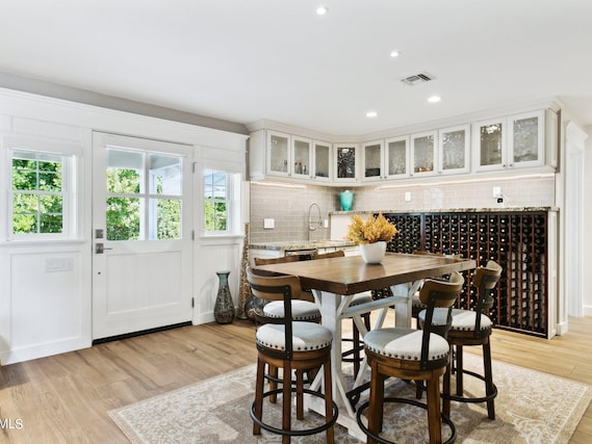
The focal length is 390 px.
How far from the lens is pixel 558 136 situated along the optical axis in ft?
14.4

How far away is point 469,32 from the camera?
8.87 feet

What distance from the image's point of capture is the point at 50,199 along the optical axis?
3591mm

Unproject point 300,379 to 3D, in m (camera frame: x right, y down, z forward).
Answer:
(0.02, 0.93, 2.29)

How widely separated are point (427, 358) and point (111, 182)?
11.4 feet

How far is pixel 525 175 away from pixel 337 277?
346 centimetres

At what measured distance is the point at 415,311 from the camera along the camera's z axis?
310cm

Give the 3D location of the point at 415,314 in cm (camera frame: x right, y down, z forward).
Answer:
(94, 73, 309)

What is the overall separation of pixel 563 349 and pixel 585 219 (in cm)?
228

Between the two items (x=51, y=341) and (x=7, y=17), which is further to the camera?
(x=51, y=341)

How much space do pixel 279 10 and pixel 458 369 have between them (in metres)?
2.62

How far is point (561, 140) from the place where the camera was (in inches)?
173

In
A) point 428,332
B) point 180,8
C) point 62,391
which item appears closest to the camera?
point 428,332

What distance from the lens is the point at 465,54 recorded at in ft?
10.1

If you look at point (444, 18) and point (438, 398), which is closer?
point (438, 398)

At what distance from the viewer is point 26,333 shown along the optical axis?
3393 millimetres

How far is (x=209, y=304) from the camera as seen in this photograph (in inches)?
187

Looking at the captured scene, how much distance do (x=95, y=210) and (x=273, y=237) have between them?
2421 millimetres

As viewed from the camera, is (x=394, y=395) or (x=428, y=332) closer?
(x=428, y=332)

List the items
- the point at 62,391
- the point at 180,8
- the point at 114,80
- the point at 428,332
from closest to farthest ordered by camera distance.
the point at 428,332 < the point at 180,8 < the point at 62,391 < the point at 114,80

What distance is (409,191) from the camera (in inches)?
229

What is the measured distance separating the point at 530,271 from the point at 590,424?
2.15 meters

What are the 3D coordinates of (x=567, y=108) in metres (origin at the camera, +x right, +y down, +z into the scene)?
(3.09, -1.29, 4.52)
